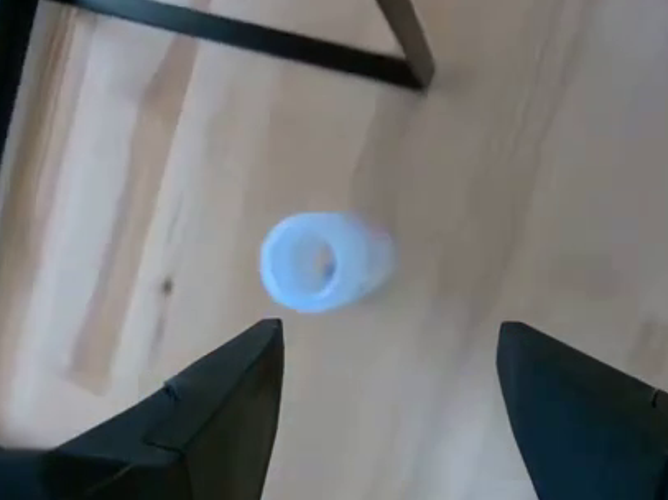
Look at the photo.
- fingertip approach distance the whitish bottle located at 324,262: 12.5 cm
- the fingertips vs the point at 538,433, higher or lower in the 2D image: Higher
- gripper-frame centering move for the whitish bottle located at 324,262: Left: 2.3 cm, then down: 2.9 cm
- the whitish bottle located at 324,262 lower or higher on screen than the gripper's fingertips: Higher
